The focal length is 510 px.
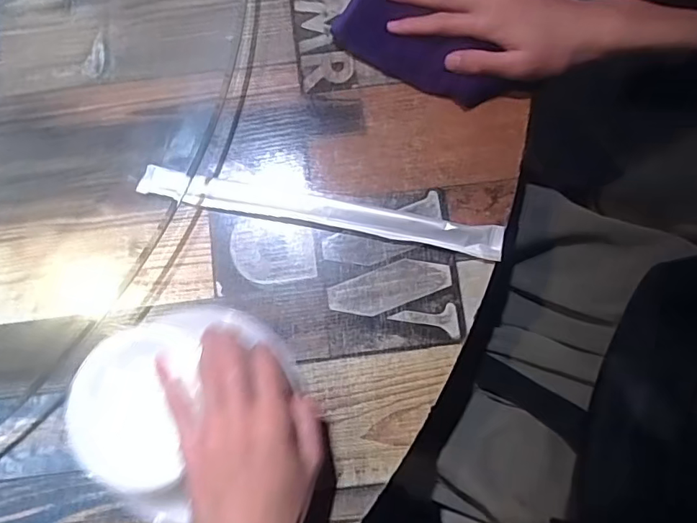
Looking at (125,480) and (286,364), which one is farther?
(286,364)

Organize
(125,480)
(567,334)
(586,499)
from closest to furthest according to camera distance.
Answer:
(125,480), (586,499), (567,334)

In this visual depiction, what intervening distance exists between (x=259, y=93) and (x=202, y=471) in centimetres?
32.1

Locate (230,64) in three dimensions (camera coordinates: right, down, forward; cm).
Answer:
(-10.9, -18.2, 47.1)

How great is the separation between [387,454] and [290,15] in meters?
0.403

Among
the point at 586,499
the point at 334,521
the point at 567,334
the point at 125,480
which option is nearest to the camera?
the point at 125,480

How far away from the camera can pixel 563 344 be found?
0.524 meters

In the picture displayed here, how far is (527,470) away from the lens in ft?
1.669

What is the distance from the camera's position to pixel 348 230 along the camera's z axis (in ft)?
1.422

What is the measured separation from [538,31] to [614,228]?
0.769ft

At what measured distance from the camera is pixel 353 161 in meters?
0.452

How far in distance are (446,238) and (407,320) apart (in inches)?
3.03

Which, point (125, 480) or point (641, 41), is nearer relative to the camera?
point (125, 480)

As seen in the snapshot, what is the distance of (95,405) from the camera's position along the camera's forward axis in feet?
1.200

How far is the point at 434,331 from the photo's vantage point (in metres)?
0.424

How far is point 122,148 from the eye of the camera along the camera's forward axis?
1.483 feet

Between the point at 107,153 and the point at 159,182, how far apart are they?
0.058 metres

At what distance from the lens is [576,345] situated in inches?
20.45

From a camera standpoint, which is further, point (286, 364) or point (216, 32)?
point (216, 32)

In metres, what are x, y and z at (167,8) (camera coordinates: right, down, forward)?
(-0.172, -0.240, 0.482)

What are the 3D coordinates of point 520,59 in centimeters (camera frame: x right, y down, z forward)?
(14.7, -17.3, 43.5)

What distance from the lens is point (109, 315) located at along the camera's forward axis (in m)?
0.427

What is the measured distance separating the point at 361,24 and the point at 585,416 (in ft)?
1.373
